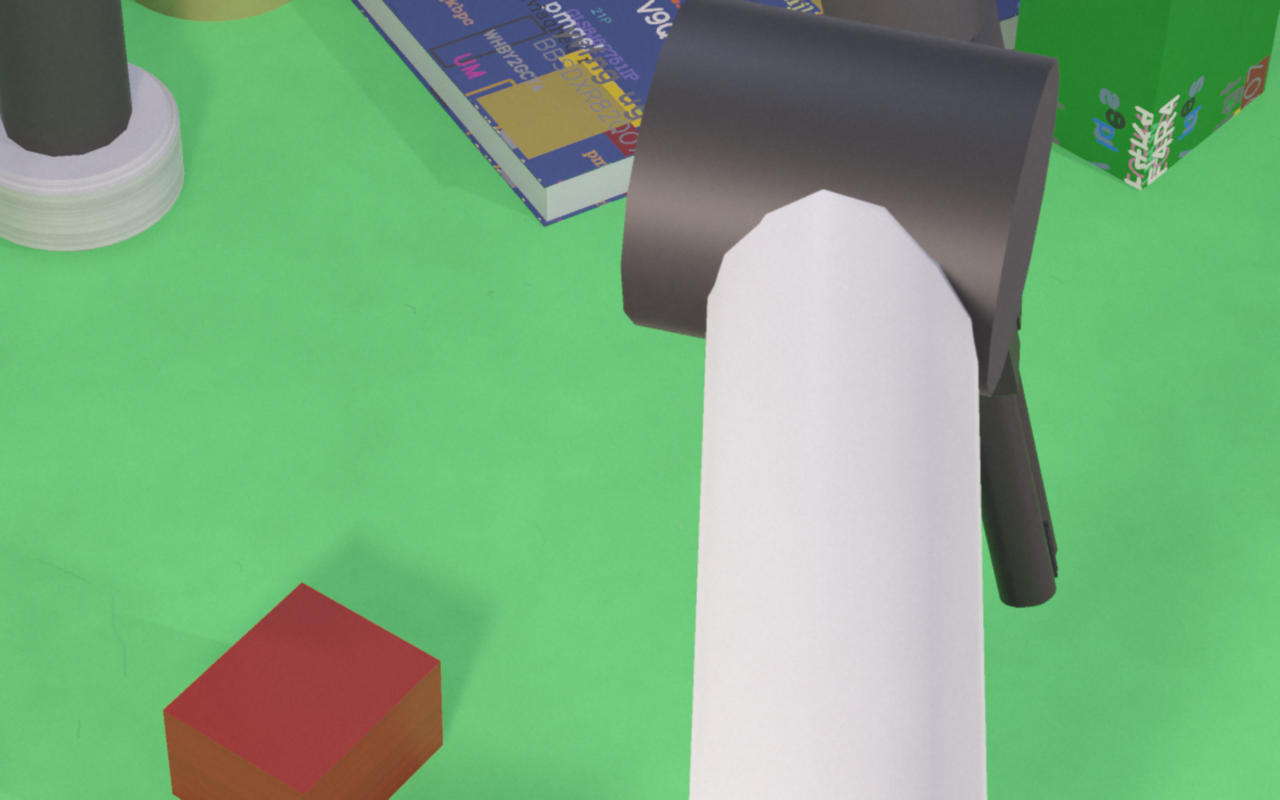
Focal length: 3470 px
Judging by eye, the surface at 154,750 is 112 centimeters from the camera.
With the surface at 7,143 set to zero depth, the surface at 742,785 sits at -72 centimeters.
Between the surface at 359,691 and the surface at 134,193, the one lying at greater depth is the surface at 134,193.
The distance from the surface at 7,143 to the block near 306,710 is 31 centimeters.
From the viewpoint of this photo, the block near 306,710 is 108 centimeters away.
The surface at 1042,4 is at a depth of 131 centimeters.
